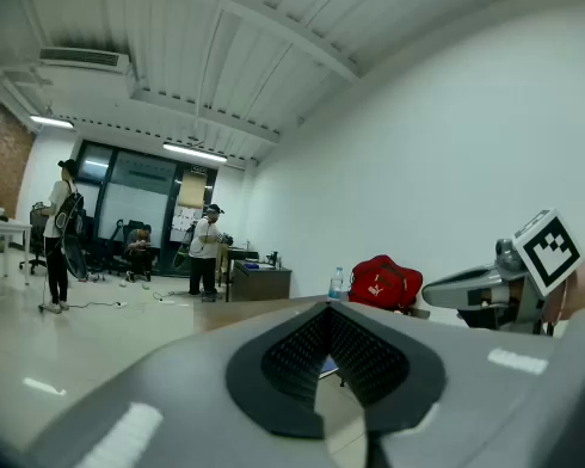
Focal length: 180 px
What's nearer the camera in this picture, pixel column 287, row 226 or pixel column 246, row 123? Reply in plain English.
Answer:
It looks like pixel column 287, row 226 is nearer.
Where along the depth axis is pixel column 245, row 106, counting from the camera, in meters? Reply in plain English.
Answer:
The camera is 2.3 metres from pixel column 245, row 106.
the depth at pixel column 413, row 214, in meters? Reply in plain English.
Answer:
It's about 0.9 metres away.
